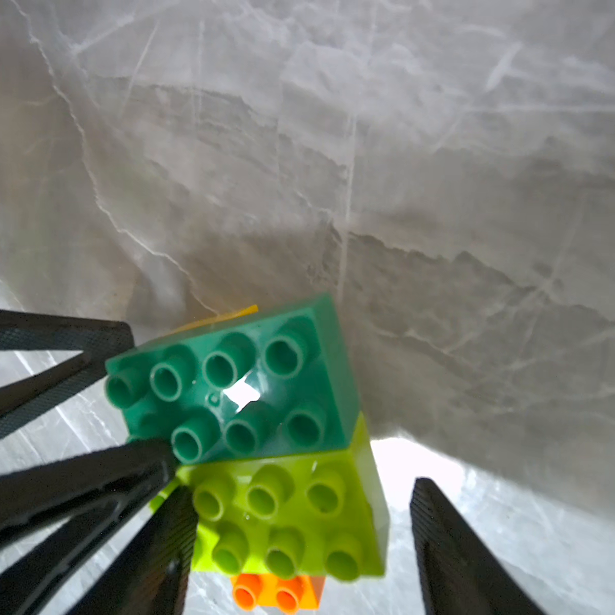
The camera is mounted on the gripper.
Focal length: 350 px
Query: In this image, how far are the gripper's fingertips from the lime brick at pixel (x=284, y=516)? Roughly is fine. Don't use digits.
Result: one centimetre
